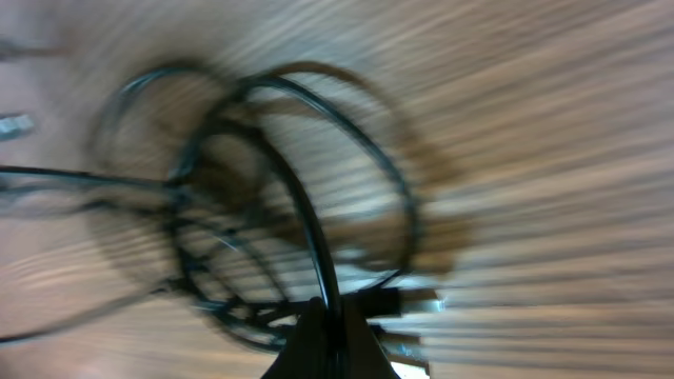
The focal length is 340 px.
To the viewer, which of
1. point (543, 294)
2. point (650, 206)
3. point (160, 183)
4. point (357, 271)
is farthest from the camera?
point (160, 183)

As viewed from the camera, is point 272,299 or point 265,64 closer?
point 265,64

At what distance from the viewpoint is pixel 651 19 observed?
0.224 ft

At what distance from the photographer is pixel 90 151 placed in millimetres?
178

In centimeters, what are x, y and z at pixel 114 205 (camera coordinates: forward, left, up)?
(19.3, 12.5, -1.0)

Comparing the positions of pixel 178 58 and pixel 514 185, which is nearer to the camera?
pixel 514 185

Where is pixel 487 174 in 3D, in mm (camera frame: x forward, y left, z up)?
(97, -43, 4)

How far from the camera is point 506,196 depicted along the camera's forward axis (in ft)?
0.319

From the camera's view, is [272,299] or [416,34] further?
[272,299]

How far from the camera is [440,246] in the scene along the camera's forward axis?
11.4 centimetres

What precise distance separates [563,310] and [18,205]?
0.343 meters

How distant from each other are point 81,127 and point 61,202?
8.0 cm

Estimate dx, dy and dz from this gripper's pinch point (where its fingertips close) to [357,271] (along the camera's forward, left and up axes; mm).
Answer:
(41, -10, 2)

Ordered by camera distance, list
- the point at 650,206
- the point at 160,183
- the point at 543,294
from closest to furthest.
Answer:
the point at 650,206, the point at 543,294, the point at 160,183

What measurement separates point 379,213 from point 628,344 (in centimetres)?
8.4

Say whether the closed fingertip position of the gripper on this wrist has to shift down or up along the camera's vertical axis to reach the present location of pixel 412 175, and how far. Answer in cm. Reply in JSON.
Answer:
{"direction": "up", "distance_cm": 3.9}

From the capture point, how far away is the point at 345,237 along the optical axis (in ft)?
0.425

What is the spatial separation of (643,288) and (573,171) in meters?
0.040

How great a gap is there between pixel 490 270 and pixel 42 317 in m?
0.468

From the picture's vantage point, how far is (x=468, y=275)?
0.377 feet

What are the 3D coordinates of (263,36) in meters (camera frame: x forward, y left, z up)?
(0.106, 0.022, 0.047)

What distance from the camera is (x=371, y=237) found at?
0.409 feet

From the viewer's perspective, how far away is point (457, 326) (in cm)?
12.7

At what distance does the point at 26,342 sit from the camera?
468mm

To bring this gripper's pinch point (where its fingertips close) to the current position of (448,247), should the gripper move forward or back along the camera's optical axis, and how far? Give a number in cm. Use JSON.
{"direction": "forward", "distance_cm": 1.8}

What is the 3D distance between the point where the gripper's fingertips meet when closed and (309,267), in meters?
0.051

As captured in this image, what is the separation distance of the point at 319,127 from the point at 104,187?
5.73 inches
